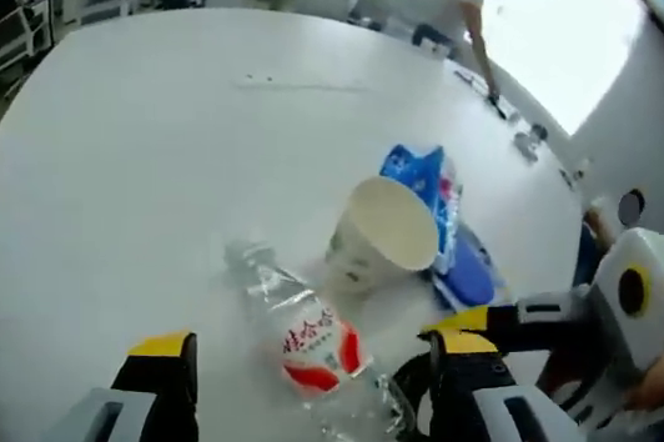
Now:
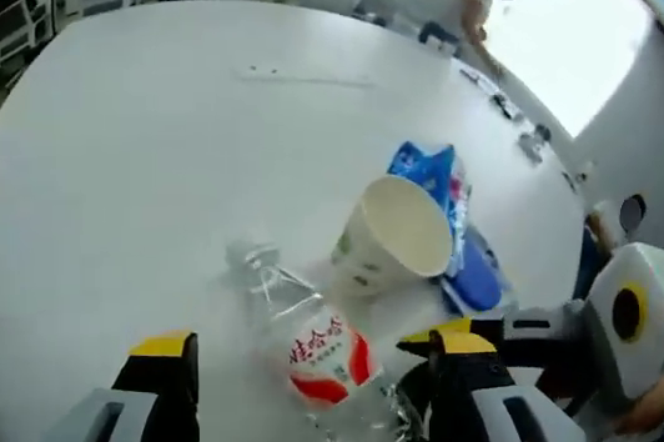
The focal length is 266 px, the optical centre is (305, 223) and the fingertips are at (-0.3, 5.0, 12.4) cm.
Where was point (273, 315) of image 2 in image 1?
[269, 308]
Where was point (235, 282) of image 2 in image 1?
[235, 282]
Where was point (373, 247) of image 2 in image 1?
[362, 245]
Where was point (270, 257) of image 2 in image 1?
[265, 256]
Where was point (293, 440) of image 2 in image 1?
[291, 432]
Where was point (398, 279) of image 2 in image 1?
[389, 275]
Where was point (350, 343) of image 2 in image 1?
[340, 334]
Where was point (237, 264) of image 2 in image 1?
[235, 262]
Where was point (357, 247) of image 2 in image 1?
[347, 246]
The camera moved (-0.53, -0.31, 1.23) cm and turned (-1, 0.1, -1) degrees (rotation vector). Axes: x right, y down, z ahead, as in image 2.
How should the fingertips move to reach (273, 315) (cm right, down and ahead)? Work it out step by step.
In image 1: (269, 308)
Lens distortion: small
With the camera's turn undone = (269, 308) rotated by (1, -0.1, 1) degrees = (267, 302)
Parallax in y = 302 - 315 = -13 px
Pixels from centre = 302 - 223 = 79 px
Depth = (focal length * move down - pixels from centre * move ahead) / parallax = (266 * (-0.31) - 79 * 1.23) / (-13) = (-82.46 - 97.17) / (-13) = -179.63 / (-13) = 13.8 cm
Right of the camera ~ -1.8 cm
Down from the camera ~ 5.0 cm
From the fingertips = (right, down, depth) - fingertips = (-1.8, 5.0, 13.8) - (-0.3, 5.0, 12.4) = (-1.5, 0.0, 1.4) cm
Would closing now pinch that exact spot? maybe
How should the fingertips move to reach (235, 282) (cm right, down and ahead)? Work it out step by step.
In image 1: (235, 282)
Lens distortion: small
With the camera's turn undone = (235, 282) rotated by (1, -0.1, 1) degrees = (234, 276)
Parallax in y = 276 - 282 = -6 px, too small to triangulate
Depth by eye ~ 18.8 cm
Right of the camera ~ -5.2 cm
Down from the camera ~ 4.4 cm
From the fingertips = (right, down, depth) - fingertips = (-5.2, 4.4, 18.8) - (-0.3, 5.0, 12.4) = (-4.9, -0.6, 6.4) cm
Would closing now pinch that exact spot? no
